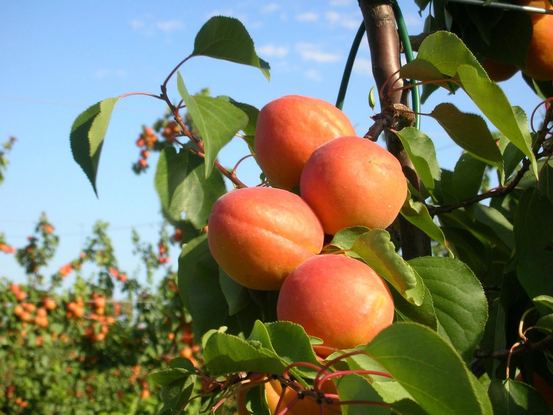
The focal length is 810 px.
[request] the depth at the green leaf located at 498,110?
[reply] About 14.3 inches from the camera.
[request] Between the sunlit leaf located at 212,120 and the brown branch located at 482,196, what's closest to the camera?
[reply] The sunlit leaf, it seems.
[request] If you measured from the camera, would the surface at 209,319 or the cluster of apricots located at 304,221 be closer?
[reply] The cluster of apricots located at 304,221 is the nearer one.
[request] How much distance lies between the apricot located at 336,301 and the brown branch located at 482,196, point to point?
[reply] That's roughly 6.9 inches.
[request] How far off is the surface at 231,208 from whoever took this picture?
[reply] Somewhere near 13.9 inches.
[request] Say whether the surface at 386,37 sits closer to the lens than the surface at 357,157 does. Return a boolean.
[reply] False
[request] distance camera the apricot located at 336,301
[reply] I'd say 12.8 inches.
